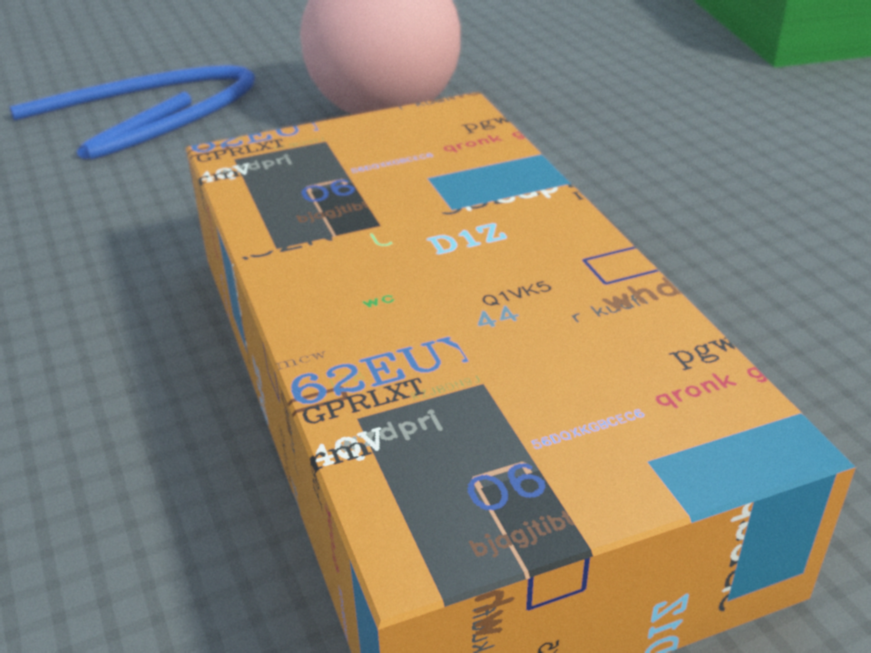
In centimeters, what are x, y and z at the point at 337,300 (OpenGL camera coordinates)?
(-2.1, 0.6, -21.0)

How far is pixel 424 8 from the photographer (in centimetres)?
32.7

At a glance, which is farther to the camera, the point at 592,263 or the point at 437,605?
the point at 592,263

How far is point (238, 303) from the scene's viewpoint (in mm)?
232

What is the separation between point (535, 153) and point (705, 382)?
0.10 metres

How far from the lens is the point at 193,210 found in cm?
31.5

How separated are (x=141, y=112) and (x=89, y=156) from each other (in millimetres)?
38

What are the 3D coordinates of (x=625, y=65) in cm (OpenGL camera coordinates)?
(7.7, 10.5, -39.7)

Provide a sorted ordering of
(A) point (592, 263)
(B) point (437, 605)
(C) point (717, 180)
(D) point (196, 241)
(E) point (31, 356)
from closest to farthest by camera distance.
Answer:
(B) point (437, 605)
(A) point (592, 263)
(E) point (31, 356)
(D) point (196, 241)
(C) point (717, 180)

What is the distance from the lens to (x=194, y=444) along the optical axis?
231 mm

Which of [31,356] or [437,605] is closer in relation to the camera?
[437,605]

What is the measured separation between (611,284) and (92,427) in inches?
5.01

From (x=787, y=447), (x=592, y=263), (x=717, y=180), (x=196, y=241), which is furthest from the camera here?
(x=717, y=180)

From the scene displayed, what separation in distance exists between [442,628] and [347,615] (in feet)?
0.10

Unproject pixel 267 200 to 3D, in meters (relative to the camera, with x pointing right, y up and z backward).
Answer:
(-0.042, 0.031, -0.243)

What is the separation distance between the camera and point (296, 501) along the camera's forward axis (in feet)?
0.71

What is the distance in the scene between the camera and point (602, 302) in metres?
0.21

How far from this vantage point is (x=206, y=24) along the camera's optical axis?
441 millimetres

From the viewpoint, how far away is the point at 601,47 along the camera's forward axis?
41.1 cm

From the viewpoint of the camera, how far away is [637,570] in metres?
0.16

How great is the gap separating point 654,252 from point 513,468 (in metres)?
0.14

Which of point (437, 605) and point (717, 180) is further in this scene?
point (717, 180)

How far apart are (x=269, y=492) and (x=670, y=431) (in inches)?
3.61
